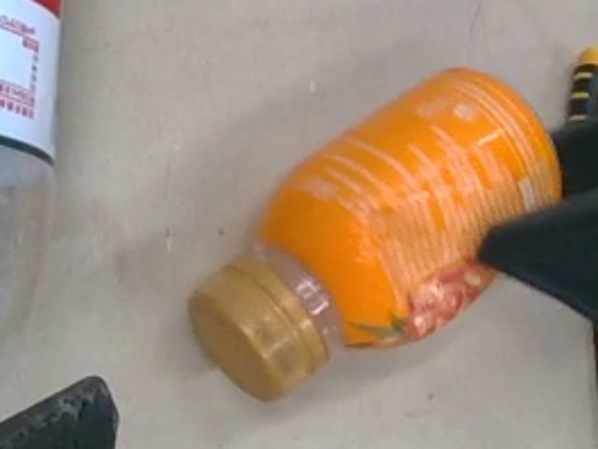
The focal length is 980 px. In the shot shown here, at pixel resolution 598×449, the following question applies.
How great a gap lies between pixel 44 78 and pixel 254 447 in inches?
5.27

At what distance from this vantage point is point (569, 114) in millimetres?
389

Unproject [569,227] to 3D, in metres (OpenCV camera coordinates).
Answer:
(0.074, 0.001, 0.261)

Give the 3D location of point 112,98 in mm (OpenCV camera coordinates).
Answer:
(-56, -39, 312)

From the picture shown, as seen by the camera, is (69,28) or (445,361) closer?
(69,28)

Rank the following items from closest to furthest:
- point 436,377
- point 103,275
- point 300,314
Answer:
point 300,314, point 103,275, point 436,377

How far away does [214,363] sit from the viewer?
313 mm

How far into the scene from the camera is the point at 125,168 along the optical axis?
31.0 cm

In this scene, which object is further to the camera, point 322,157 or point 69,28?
point 69,28

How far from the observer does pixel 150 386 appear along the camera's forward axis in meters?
0.30

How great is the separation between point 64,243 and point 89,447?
6.58 inches

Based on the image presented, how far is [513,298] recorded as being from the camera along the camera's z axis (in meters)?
0.37

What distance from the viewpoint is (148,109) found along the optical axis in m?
0.32

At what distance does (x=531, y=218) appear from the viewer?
0.27 metres

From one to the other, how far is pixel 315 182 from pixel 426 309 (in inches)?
1.82

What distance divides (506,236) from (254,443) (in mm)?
108

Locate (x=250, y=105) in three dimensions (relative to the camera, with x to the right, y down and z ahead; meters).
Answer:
(-0.015, -0.040, 0.333)

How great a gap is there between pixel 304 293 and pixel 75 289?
0.07 metres

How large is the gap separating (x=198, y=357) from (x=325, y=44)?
11.8 cm

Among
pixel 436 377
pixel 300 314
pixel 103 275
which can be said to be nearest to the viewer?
pixel 300 314

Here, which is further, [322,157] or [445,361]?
[445,361]

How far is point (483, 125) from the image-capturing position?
27.8 cm

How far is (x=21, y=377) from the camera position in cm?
28.8
